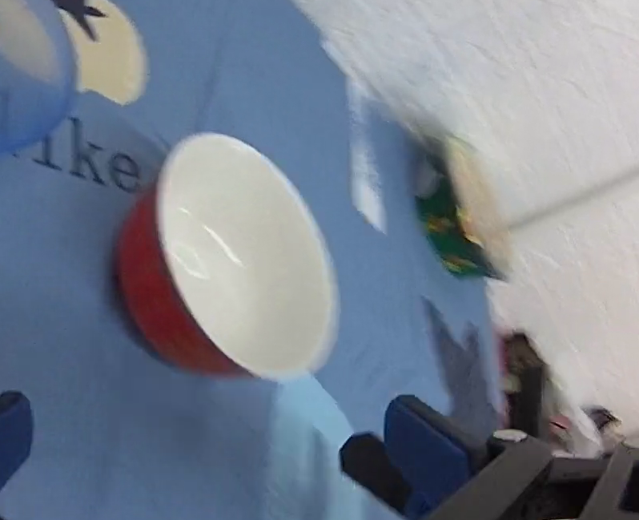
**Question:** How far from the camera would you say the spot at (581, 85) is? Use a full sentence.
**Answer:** The distance between the lens and the spot at (581, 85) is 0.62 meters.

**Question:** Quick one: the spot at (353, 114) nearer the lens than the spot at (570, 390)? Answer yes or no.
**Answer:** yes

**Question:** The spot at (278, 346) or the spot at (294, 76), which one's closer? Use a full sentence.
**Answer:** Measured from the camera, the closer of the spot at (294, 76) and the spot at (278, 346) is the spot at (278, 346).

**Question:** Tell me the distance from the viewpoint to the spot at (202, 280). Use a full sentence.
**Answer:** Judging by eye, the spot at (202, 280) is 0.28 meters from the camera.

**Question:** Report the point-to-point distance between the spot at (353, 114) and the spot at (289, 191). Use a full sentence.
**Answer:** The 3D distance between the spot at (353, 114) and the spot at (289, 191) comes to 0.30 meters.

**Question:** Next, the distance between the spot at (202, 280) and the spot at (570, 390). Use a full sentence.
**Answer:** Between the spot at (202, 280) and the spot at (570, 390), the distance is 1.06 meters.

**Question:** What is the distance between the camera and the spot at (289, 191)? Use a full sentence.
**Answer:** Along the camera's viewing axis, the spot at (289, 191) is 0.29 meters out.

